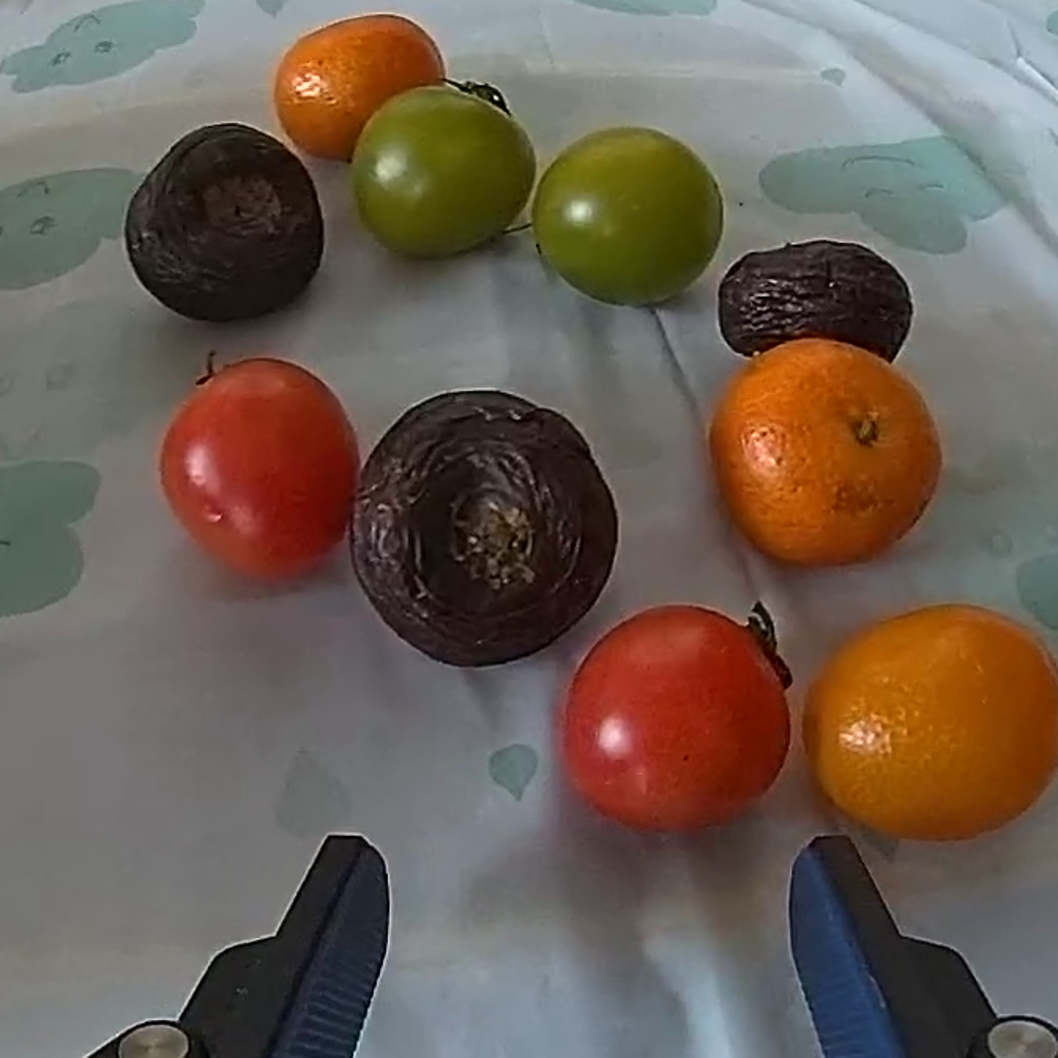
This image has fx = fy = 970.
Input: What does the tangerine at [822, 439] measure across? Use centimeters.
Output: 3.7
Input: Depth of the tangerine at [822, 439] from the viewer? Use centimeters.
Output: 14.4
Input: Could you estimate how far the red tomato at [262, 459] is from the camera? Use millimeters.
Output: 137
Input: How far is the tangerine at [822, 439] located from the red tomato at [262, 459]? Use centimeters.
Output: 8.4
